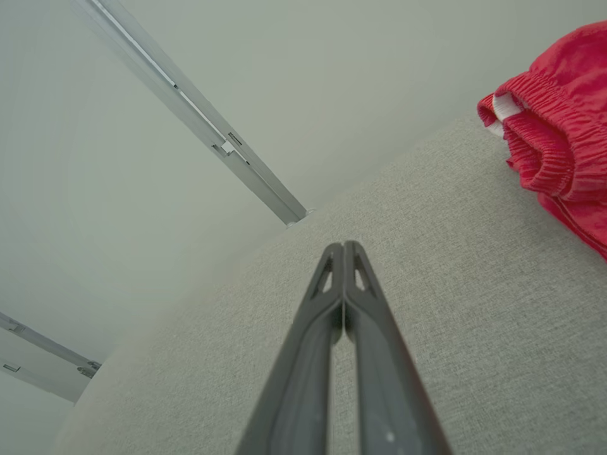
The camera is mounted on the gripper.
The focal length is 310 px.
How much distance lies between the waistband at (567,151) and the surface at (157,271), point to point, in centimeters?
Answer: 100.2 cm.
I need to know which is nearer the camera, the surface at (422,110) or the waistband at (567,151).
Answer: The waistband at (567,151).
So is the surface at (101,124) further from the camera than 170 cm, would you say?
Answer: Nope.
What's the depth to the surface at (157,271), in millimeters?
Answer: 958 mm.
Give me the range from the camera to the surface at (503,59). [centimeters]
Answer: 58.1 cm.
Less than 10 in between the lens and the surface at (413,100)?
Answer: Nope.
